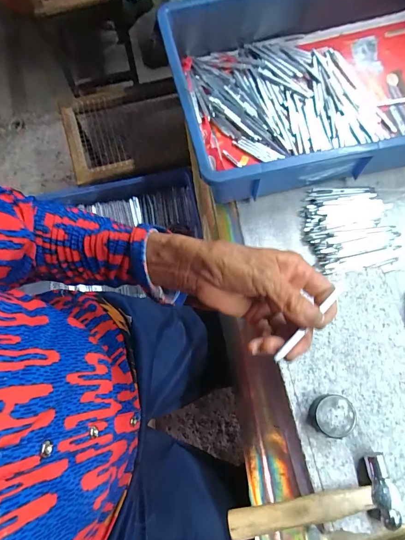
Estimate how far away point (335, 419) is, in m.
0.286
